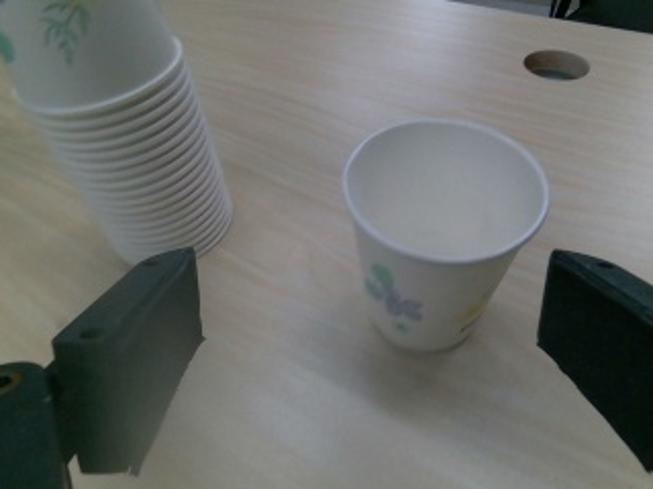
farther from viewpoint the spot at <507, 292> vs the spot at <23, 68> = The spot at <507, 292>.
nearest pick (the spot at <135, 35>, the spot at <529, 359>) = The spot at <135, 35>.
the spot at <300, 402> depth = 19.1 cm.
